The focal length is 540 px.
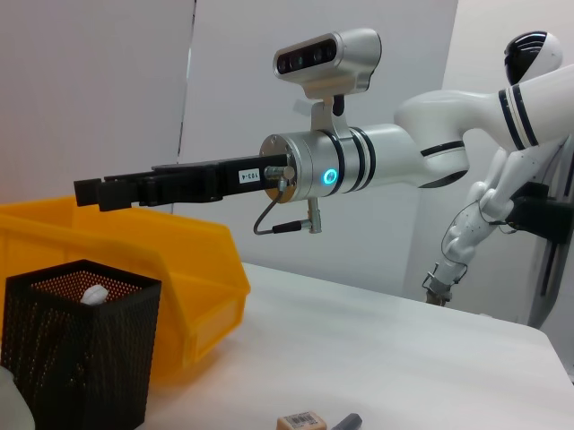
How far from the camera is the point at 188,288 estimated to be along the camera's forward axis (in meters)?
0.560

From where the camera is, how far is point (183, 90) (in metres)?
0.883

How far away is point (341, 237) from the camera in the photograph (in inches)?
34.53

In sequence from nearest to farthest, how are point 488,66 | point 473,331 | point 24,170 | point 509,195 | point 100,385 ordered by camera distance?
point 100,385 → point 24,170 → point 473,331 → point 509,195 → point 488,66

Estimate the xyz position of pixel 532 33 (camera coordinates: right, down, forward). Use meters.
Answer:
(0.857, -0.628, 1.883)

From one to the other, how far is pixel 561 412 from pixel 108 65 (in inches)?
24.95

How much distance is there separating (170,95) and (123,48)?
14.4 centimetres

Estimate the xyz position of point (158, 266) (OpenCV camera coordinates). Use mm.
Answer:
(-95, 39, 425)

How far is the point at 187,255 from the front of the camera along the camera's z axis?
563mm

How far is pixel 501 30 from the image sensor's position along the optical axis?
2.249m

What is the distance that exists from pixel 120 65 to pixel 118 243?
36.3 cm

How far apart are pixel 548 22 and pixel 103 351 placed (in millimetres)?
2369

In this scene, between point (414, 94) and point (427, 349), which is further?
point (414, 94)

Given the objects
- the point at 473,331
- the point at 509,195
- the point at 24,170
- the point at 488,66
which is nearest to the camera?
the point at 24,170

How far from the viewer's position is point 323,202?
873mm

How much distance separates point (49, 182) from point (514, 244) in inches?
76.69

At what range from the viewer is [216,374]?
497mm

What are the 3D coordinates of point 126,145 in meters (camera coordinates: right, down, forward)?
(-0.214, -0.099, 0.758)

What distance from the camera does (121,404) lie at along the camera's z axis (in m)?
0.373

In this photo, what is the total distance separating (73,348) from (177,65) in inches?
23.95

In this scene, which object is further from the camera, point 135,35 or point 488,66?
point 488,66

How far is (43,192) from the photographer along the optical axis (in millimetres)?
623

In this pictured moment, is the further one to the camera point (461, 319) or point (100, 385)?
point (461, 319)
